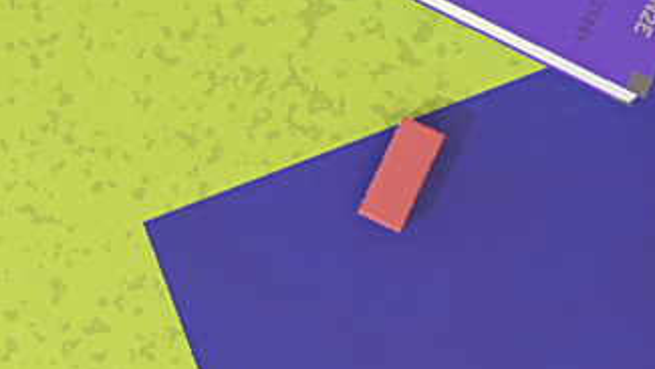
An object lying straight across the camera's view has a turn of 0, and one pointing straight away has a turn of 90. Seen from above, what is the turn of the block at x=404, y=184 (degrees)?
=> 65°
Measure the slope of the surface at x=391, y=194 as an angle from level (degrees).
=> 0°
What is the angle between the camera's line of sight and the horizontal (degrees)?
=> 85°
